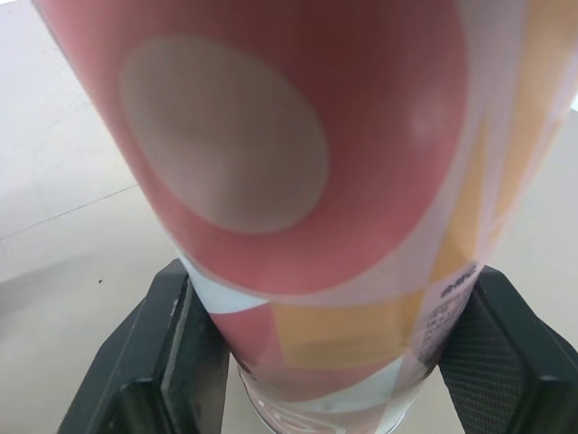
Query: So which is further, the spot at pixel column 14, row 244 or the spot at pixel column 375, row 362?
A: the spot at pixel column 375, row 362
B: the spot at pixel column 14, row 244
Result: B
Query: Tell me how far into the scene the spot at pixel column 381, row 178 sits, measured from the camera.
A: 49 mm
B: 26 mm
Result: A
Query: Find the depth of the spot at pixel column 137, row 315.
A: 90 mm
B: 62 mm
C: 43 mm
D: 30 mm
Result: B
Query: How far is it from the spot at pixel column 137, row 315 over to the spot at pixel column 14, row 244?
A: 268 mm
B: 128 mm
Result: B
Query: ok so the spot at pixel column 66, row 299 and the spot at pixel column 217, row 335, which one is further away from the camera in this shot
A: the spot at pixel column 66, row 299
B: the spot at pixel column 217, row 335
Result: A
Query: If I drew a straight line from the spot at pixel column 79, row 289 to the spot at pixel column 217, row 335, how long would it be?
A: 88 mm
B: 41 mm
Result: A
Query: Find the depth of the spot at pixel column 79, row 289.
A: 62 mm
B: 294 mm
C: 643 mm
D: 135 mm
Result: D
